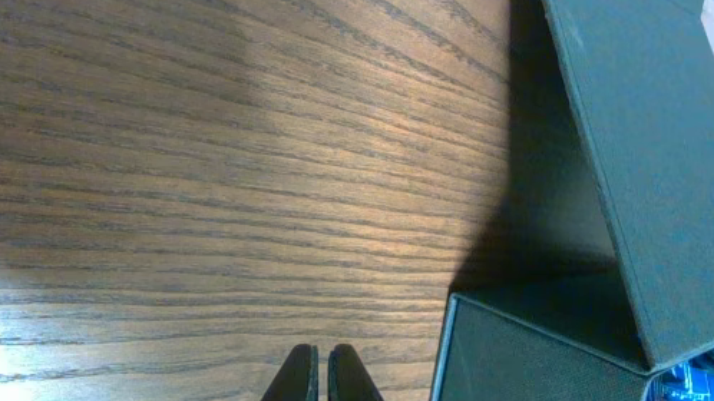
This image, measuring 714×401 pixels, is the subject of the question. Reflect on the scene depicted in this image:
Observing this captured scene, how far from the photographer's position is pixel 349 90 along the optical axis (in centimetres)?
16.1

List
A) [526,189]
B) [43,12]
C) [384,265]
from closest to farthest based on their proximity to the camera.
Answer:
[43,12]
[384,265]
[526,189]

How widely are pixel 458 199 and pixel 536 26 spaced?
89 mm

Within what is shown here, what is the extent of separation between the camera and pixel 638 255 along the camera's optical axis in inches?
6.64

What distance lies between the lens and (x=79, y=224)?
0.380ft

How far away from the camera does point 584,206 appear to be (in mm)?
277

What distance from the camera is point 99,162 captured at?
4.59 inches

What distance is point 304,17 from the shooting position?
145 mm

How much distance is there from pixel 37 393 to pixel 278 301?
0.242 feet

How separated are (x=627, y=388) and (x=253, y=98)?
6.03 inches

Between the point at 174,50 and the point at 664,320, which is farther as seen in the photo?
the point at 664,320

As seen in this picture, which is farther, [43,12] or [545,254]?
[545,254]

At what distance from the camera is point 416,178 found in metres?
0.19

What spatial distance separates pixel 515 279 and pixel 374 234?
0.10 m

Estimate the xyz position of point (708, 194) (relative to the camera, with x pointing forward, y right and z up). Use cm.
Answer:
(23.0, 16.5, 0.3)

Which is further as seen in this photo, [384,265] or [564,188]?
[564,188]

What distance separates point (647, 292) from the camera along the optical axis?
0.540 ft

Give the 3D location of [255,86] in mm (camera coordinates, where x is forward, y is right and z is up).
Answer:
(140, -31, 35)

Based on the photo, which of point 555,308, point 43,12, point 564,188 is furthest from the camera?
point 564,188

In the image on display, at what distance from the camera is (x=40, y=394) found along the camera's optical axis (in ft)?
0.38

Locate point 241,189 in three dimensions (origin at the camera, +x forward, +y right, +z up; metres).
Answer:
(0.143, -0.036, 0.003)

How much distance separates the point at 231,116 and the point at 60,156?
4.7 cm

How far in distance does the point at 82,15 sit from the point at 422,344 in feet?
0.58
